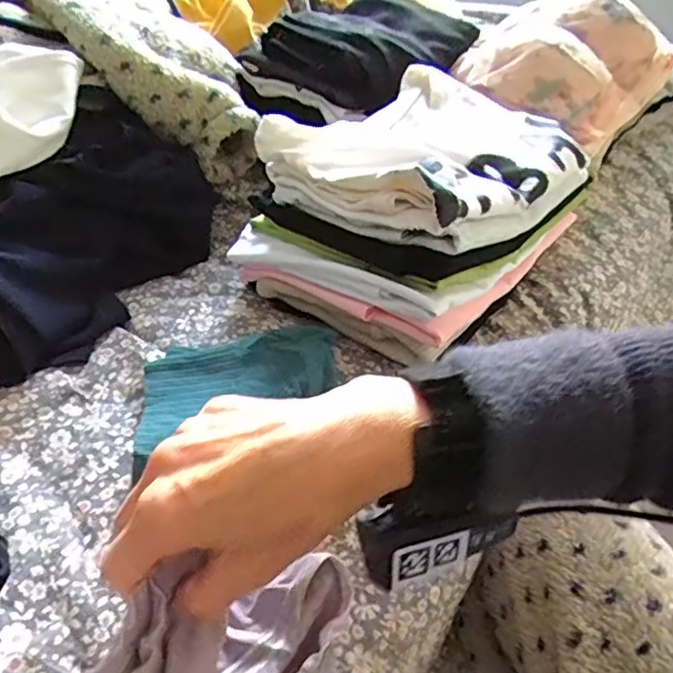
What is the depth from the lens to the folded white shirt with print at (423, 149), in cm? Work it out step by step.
Opposite edges: (265, 115), (540, 222)
True size parallel to the image plane: about 25.1 cm
Apparent size = sqrt((540 - 265)^2 + (222 - 115)^2) = 295 px
Focal length: about 630 px
Distance from the camera = focal length * true size / apparent size = 630 * 25.1 / 295 = 53.6 cm
